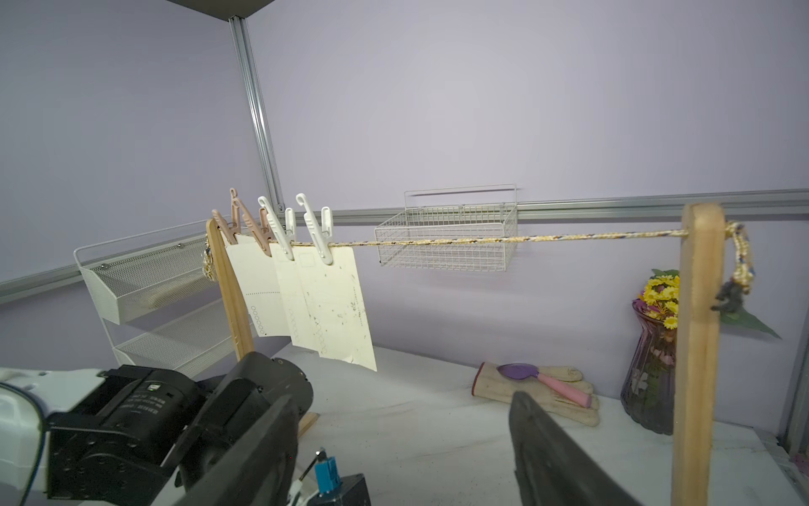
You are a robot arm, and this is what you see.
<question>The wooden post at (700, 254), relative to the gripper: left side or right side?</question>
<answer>right</answer>
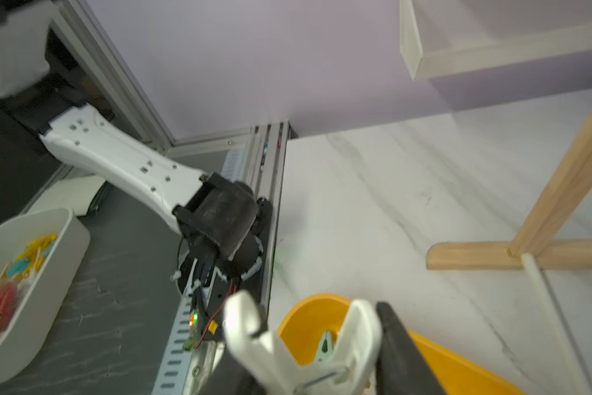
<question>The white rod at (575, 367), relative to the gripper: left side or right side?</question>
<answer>right</answer>
